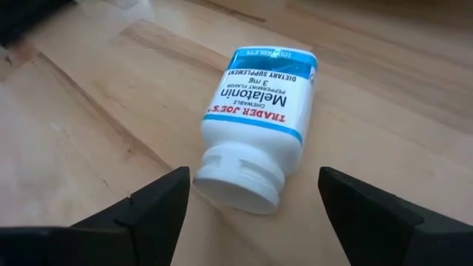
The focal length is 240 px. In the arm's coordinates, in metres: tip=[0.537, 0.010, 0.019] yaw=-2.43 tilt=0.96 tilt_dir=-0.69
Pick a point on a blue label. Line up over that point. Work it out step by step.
Blue label: pixel (260, 104)
Spot straight below the gripper: (257, 174)
Gap right in the picture ≈ 0.004 m
Gap up in the picture ≈ 0.028 m
Picture right, in the arm's axes = (cos(yaw), sin(yaw)) = (cos(-2.43), sin(-2.43)) = (-0.757, -0.653)
Picture up, in the arm's axes = (-sin(yaw), cos(yaw)) = (0.653, -0.757)
Move = gap right * picture right + gap up * picture up = 0.004 * (-0.757, -0.653) + 0.028 * (0.653, -0.757) = (0.015, -0.024) m
Goal = tip + move = (0.537, 0.010) + (0.015, -0.024) = (0.552, -0.014) m
Length of the move = sqrt(0.015^2 + (-0.024)^2) = 0.028 m
Lined up to begin with (within 0.02 m)? 0.028 >= 0.02, so no
